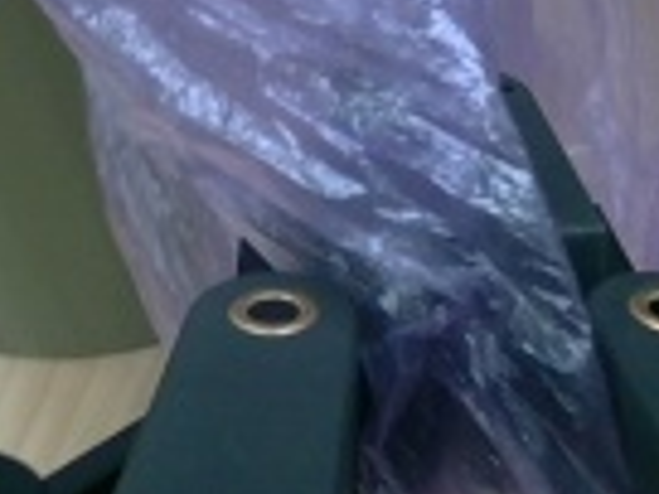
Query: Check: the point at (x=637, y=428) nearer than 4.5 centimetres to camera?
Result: Nope
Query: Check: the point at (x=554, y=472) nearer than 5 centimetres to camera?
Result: Nope
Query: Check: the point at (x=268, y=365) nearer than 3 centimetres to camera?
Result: Nope
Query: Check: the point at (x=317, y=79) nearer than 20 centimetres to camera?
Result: Yep
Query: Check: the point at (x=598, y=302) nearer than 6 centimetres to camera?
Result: Nope
